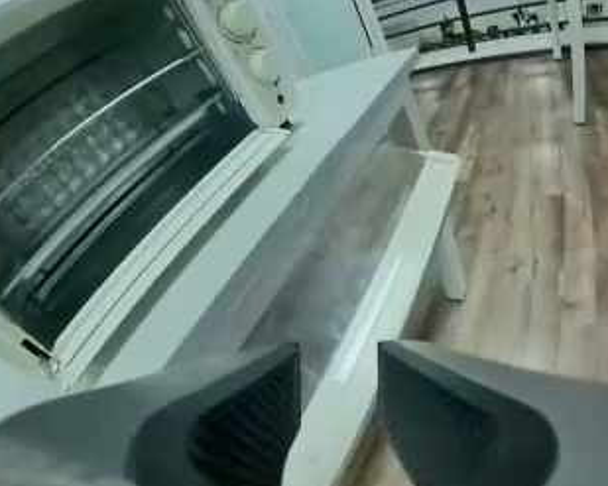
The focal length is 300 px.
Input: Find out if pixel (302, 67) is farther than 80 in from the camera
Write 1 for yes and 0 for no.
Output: 0
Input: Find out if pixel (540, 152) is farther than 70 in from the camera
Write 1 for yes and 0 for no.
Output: 0
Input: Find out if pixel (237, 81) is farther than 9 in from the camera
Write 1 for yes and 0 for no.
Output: 1
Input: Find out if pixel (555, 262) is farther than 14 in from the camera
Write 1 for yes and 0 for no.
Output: 1
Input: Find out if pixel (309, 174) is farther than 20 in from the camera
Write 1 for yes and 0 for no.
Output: 0
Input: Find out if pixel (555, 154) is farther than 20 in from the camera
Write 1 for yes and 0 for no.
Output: 1
